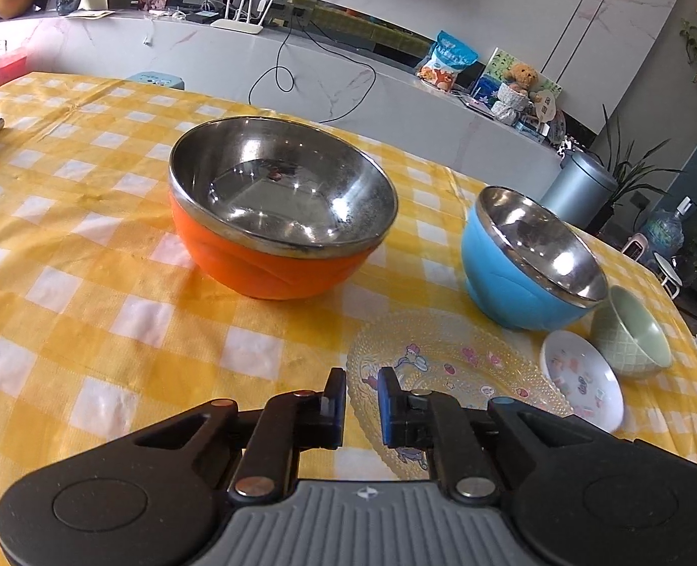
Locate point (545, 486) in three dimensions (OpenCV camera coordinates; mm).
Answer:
(35, 37, 54)

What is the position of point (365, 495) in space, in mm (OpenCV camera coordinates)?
(3, 37, 58)

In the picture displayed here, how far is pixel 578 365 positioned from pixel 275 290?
0.808 feet

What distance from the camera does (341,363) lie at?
19.7cm

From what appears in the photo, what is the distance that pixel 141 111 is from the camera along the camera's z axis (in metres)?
0.31

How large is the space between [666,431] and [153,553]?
0.41 metres

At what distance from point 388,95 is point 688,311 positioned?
2341 millimetres

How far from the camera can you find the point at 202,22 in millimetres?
1063

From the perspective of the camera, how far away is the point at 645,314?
283mm

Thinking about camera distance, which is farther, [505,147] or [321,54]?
[505,147]

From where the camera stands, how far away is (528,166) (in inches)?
55.84

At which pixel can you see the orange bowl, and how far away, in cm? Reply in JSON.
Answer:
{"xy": [279, 213], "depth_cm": 21.3}

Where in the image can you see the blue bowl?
(526,263)

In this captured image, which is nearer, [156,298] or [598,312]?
[156,298]

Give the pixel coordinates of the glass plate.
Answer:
[458,380]

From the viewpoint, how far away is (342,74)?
3.928 ft

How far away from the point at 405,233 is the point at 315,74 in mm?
1146

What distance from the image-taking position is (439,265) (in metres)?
0.29

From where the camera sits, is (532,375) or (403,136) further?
(403,136)

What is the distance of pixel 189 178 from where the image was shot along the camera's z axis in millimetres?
174
